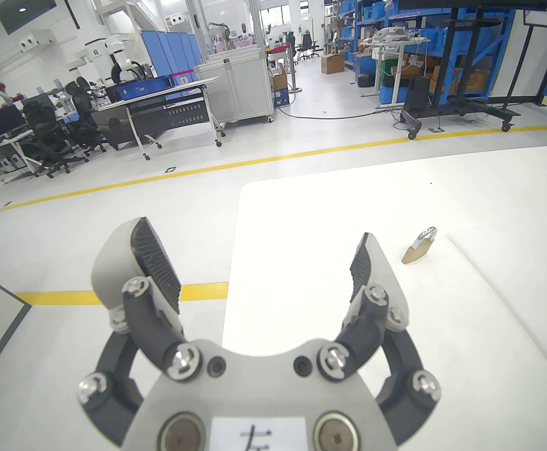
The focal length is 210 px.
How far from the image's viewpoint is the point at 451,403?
186 mm

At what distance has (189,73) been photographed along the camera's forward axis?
248.5cm

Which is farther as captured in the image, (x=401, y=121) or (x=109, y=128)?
(x=109, y=128)

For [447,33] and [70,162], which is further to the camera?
[70,162]

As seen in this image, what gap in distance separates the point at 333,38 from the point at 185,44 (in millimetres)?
3767

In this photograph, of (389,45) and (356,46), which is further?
(356,46)

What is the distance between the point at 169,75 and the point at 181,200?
63.53 inches

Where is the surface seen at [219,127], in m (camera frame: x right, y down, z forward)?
(-0.668, -1.409, 2.880)

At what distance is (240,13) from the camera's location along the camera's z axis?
94.66 inches

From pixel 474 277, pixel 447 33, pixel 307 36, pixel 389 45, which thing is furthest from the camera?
pixel 307 36

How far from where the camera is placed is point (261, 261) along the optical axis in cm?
34.9

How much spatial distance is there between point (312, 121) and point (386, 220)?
9.086ft

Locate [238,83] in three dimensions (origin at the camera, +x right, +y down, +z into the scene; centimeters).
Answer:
(-37.0, -193.3, 271.6)

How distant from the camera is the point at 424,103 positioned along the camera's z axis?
77.11 inches

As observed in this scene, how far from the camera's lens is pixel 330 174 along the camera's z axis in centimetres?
49.0

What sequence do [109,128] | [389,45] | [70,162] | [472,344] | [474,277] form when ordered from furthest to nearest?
[70,162] → [109,128] → [389,45] → [474,277] → [472,344]

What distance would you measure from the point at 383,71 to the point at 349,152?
1839mm

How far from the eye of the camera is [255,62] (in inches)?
100.64

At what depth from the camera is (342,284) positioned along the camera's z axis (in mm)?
297

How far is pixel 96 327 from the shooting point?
1.125 meters

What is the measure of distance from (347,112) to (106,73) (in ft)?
11.396

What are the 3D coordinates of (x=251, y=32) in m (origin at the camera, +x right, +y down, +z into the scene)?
(-0.195, -2.541, 2.540)

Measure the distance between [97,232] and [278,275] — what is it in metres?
2.132
